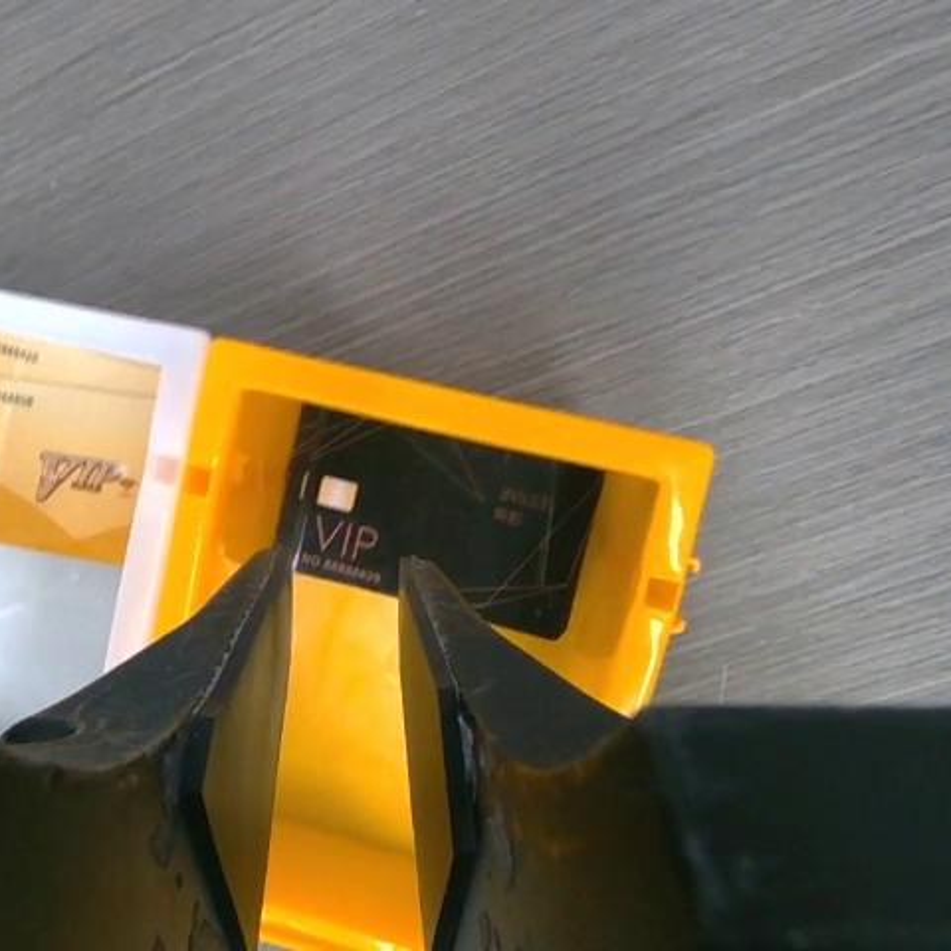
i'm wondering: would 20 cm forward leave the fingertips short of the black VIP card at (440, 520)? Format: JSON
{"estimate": false}

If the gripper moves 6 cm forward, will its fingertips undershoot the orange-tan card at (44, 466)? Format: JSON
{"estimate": true}

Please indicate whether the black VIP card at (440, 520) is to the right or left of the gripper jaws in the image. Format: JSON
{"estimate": "right"}

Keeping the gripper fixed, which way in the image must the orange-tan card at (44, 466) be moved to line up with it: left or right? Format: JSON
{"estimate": "right"}

